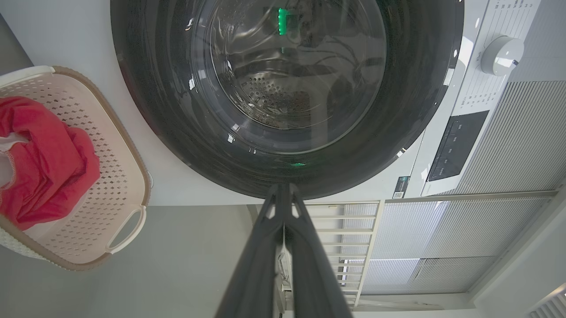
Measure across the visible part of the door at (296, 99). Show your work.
Real size ≈ 49.4 cm
Opposite edges: (133, 99), (441, 99)
Apparent size = 441 - 133 = 308 px
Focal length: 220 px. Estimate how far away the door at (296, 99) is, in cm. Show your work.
Distance from the camera = focal length · real size / apparent size = 220 · 49.4 / 308 = 35.3 cm
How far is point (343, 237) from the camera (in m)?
2.112
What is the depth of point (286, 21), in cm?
35.1
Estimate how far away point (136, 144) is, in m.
0.450
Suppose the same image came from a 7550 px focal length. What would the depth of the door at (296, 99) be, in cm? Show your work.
Distance from the camera = focal length · real size / apparent size = 7550 · 49.4 / 308 = 1210.9 cm
